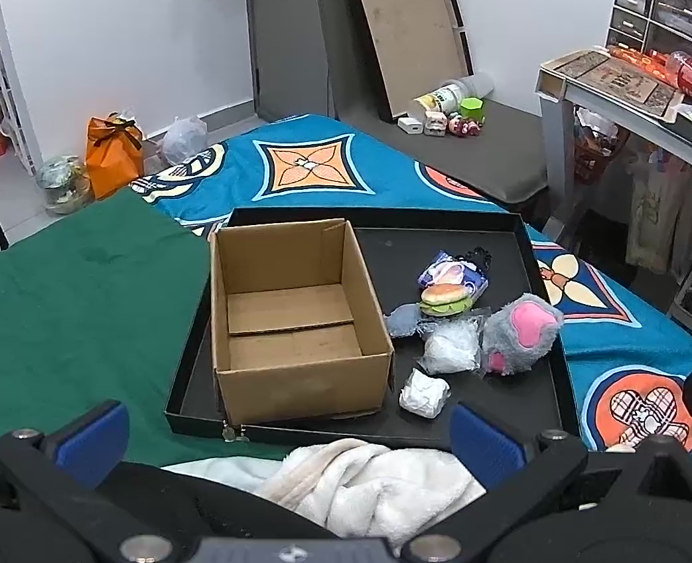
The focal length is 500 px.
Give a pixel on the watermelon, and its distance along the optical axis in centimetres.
This photo doesn't show any watermelon.
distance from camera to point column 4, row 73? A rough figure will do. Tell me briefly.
Roughly 133 centimeters.
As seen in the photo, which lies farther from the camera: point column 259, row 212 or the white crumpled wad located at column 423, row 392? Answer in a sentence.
Point column 259, row 212 is the more distant one.
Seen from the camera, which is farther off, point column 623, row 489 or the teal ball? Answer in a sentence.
I can't answer that: there isn't a teal ball in the photo.
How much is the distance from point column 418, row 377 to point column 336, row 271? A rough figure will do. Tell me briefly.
Just about 17 centimeters.
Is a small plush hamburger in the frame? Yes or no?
Yes
